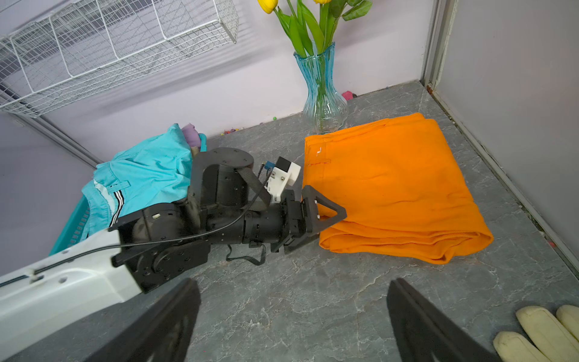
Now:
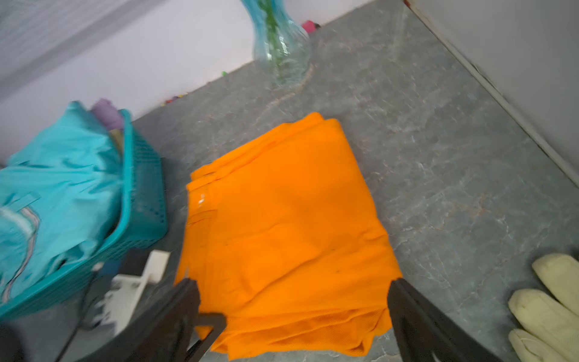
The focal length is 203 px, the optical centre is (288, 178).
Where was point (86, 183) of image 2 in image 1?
[168, 181]
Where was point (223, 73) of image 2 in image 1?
[274, 118]
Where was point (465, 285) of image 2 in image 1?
[459, 320]
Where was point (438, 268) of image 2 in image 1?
[436, 302]
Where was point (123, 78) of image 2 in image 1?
[200, 111]
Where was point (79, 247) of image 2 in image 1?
hidden
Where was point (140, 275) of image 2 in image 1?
moved
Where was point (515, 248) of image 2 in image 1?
[504, 297]
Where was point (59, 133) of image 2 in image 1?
[160, 143]
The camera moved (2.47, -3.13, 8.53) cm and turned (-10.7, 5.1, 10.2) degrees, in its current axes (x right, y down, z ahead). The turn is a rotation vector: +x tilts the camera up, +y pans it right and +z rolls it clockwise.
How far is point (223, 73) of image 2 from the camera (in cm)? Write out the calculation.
Match in image 1: (274, 118)
Lens distortion: small, but non-square pixels can throw off triangulation
Depth ~ 53.4 cm
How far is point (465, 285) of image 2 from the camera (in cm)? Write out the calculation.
Match in image 1: (459, 320)
Lens distortion: small, but non-square pixels can throw off triangulation
Depth ~ 22.7 cm
